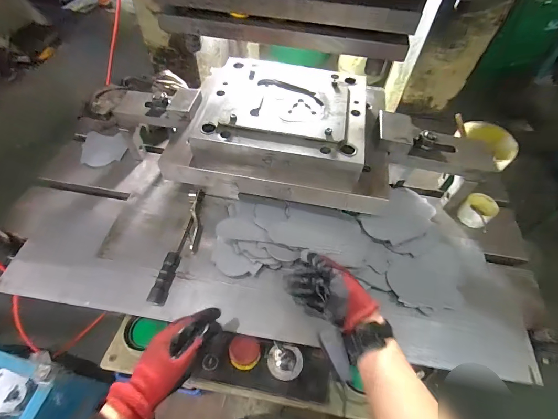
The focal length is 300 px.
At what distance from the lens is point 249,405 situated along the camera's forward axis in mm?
1163

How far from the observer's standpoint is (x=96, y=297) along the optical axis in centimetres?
57.1

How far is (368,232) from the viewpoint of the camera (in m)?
0.645

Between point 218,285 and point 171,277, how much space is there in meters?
0.097

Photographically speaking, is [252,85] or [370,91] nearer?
[252,85]

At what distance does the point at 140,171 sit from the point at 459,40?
85.4 centimetres

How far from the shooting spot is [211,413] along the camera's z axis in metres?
1.184

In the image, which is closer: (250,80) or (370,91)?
(250,80)

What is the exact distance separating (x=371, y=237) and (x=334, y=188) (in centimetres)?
14.8

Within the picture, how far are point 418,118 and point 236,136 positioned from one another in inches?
25.75

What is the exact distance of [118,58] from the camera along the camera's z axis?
1.230 meters

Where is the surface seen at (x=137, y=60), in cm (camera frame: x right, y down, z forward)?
(-59.2, -62.3, 127.0)

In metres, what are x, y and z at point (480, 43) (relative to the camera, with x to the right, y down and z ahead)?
(0.490, -0.403, 0.739)

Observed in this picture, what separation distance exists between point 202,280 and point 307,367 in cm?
26.5

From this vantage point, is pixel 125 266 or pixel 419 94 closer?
pixel 125 266

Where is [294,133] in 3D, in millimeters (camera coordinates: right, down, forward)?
(30, -141, 565)

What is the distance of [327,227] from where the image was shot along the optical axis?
2.060 ft

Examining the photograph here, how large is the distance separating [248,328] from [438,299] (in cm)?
37.1

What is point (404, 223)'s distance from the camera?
663 millimetres

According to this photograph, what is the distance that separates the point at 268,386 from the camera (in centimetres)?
58.3

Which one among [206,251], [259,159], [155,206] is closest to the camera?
[259,159]

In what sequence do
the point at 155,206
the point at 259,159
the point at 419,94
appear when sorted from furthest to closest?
the point at 419,94 > the point at 155,206 > the point at 259,159

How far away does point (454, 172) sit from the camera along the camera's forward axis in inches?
24.76
